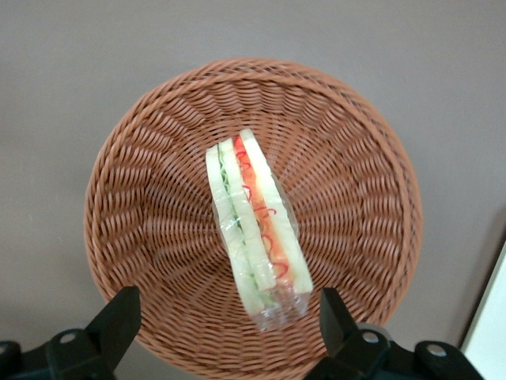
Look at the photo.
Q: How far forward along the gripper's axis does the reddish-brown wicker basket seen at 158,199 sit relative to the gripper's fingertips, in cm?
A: 14.4cm.
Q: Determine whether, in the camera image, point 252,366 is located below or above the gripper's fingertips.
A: In the camera image, point 252,366 is below the gripper's fingertips.
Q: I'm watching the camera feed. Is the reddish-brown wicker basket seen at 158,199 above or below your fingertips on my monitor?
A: In the photo, the reddish-brown wicker basket seen at 158,199 is above the fingertips.
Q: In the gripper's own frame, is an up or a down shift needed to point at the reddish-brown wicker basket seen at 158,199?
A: Move up.
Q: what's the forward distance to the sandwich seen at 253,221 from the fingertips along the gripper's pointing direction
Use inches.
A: Looks like 2.2in.
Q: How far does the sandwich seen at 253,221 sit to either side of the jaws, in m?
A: Should be 0.011m right.
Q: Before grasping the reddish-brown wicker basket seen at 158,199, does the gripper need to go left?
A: Yes
